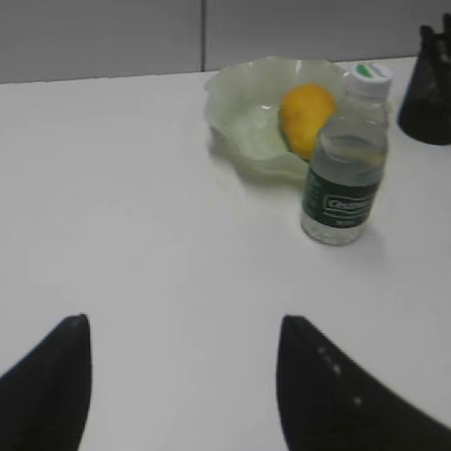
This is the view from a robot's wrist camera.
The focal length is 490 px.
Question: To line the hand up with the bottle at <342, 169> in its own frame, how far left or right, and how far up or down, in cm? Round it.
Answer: 14 cm right / 3 cm down

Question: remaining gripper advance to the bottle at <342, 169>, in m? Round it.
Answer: 0.30 m

